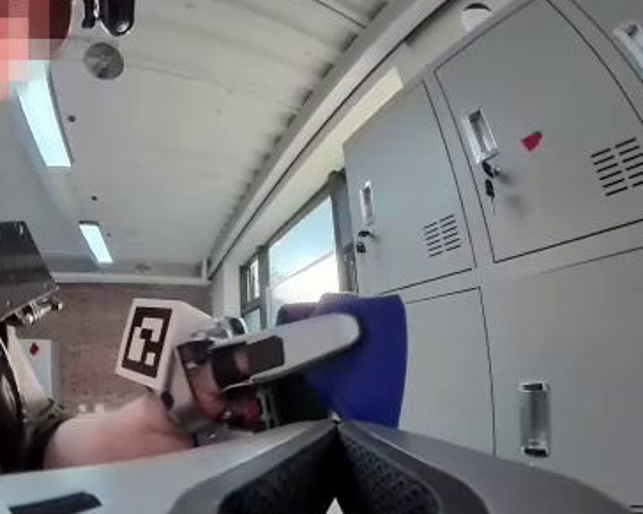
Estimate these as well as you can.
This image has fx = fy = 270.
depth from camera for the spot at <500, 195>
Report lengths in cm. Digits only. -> 35.7
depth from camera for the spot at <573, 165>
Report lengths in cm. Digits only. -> 26.7
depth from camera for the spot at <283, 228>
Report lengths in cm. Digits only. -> 292.4
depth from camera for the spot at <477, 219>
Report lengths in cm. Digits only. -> 38.6
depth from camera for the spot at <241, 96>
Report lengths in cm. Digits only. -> 166.1
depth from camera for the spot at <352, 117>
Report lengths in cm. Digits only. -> 156.8
